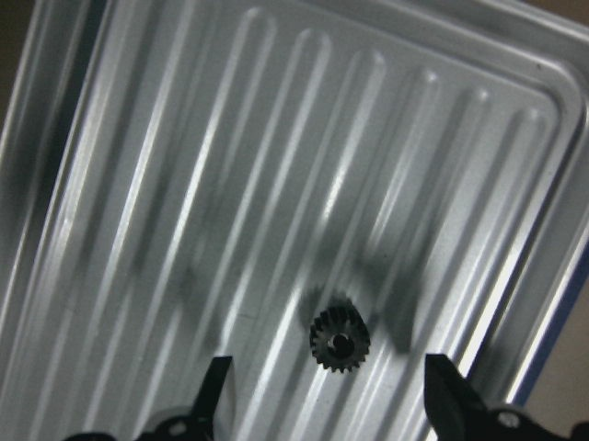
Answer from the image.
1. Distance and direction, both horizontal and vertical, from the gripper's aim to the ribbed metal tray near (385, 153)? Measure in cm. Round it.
2 right, then 8 up
